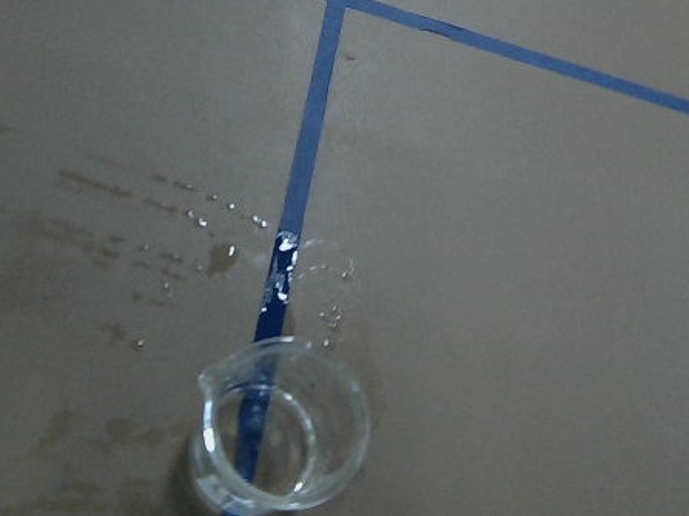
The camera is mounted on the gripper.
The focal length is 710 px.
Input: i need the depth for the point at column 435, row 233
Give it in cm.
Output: Roughly 32.4 cm.
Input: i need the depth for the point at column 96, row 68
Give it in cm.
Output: Roughly 30.7 cm.
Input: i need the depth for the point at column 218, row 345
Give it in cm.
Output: Roughly 27.5 cm.
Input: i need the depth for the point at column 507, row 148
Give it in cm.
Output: Roughly 35.6 cm.
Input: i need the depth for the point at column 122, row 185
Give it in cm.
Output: Roughly 28.9 cm.
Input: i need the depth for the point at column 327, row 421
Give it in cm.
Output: Roughly 27.6 cm.
